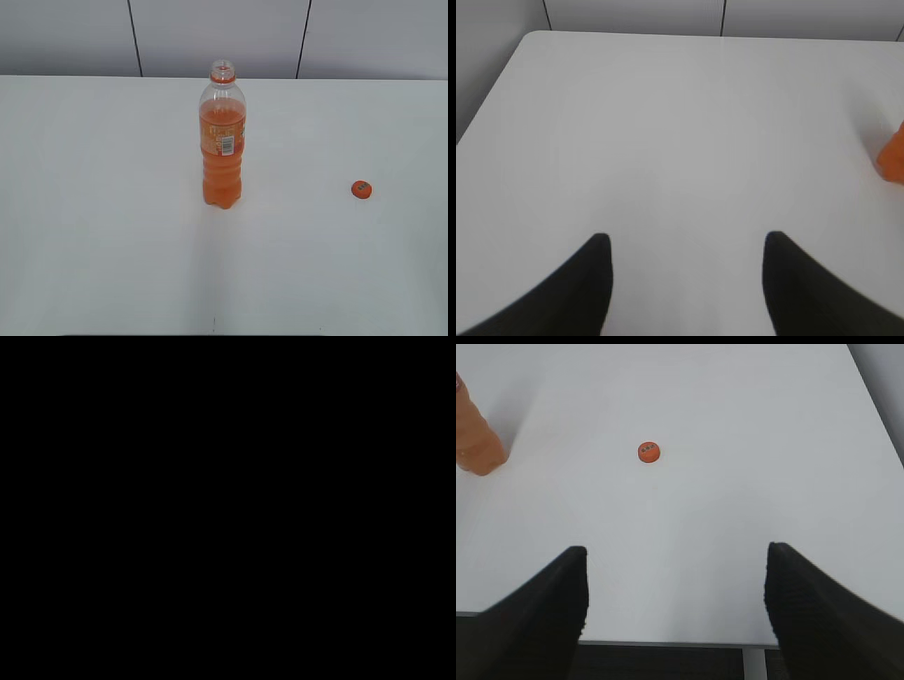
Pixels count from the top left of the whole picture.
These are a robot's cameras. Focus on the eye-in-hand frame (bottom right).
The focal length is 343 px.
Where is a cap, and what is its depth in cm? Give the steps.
Location: (649, 452)
Endpoints: (637, 452), (660, 452)
Size in pixels = 660 − 637 = 23 px
Actual size ≈ 3.0 cm
Depth = focal length × actual size / size in pixels = 343 × 3.0 / 23 = 44.7 cm
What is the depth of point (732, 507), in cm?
41.1
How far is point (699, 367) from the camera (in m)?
0.576
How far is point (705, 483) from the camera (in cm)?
43.4
